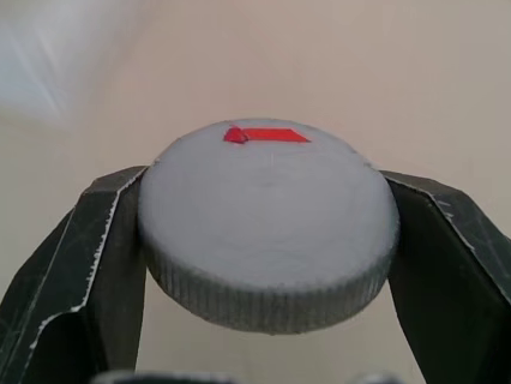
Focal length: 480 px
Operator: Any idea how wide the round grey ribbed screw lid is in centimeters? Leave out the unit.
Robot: 4.4
